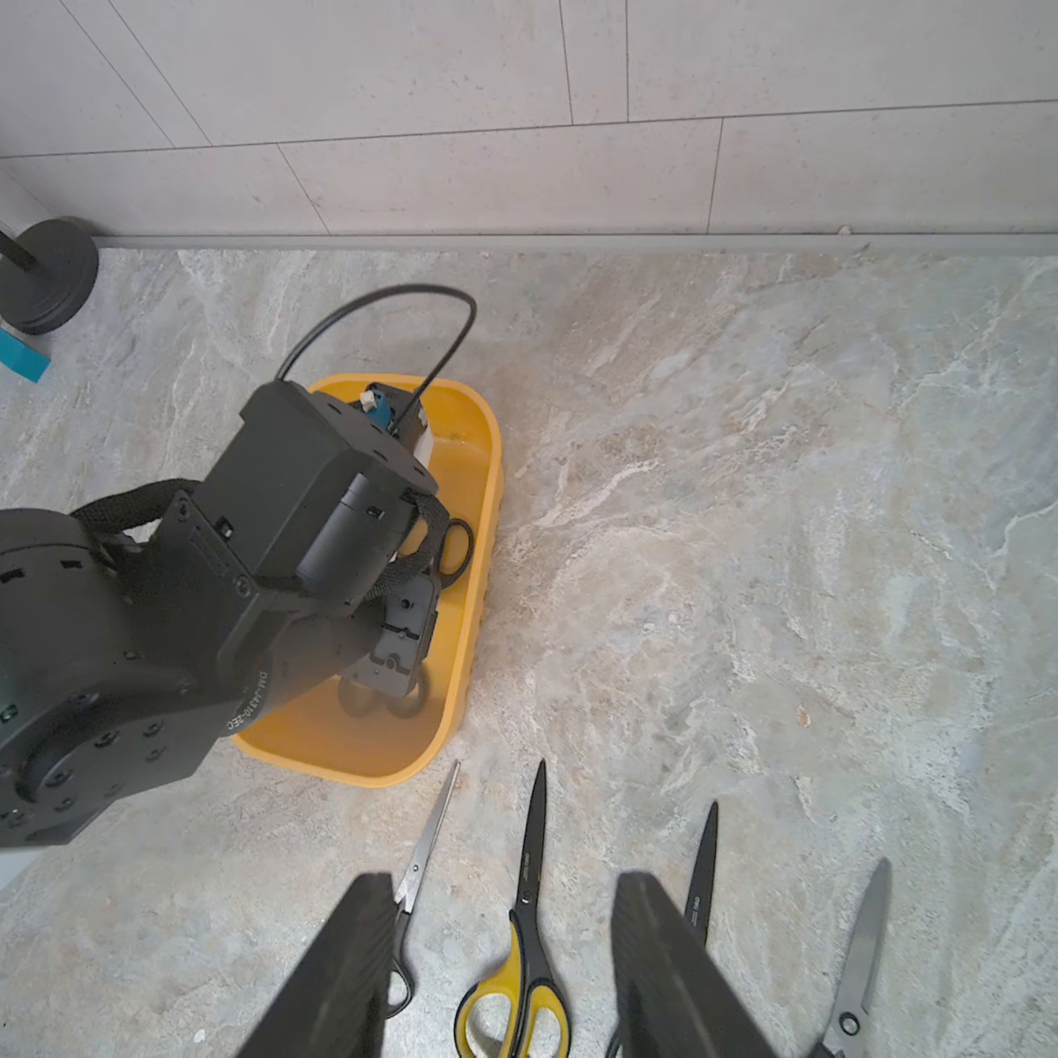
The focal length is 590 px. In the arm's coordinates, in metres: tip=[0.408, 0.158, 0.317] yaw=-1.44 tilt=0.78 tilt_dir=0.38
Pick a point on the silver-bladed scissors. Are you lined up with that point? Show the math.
Silver-bladed scissors: pixel (430, 831)
Going straight down, the gripper lands at: (617, 787)
Error right in the picture: about -0.127 m
Error up in the picture: about -0.029 m
Picture right, in the arm's axes = (cos(yaw), sin(yaw)) = (cos(-1.44), sin(-1.44)) = (0.130, -0.991)
Picture up, in the arm's axes = (-sin(yaw), cos(yaw)) = (0.991, 0.130)
Move = error right * picture right + error up * picture up = -0.127 * (0.130, -0.991) + (-0.029) * (0.991, 0.130) = (-0.045, 0.122) m
New position = tip + move = (0.408, 0.158) + (-0.045, 0.122) = (0.363, 0.280) m
Length of the move = sqrt((-0.045)^2 + 0.122^2) = 0.130 m
Lined up (within 0.02 m)? 0.130 >= 0.02, so no
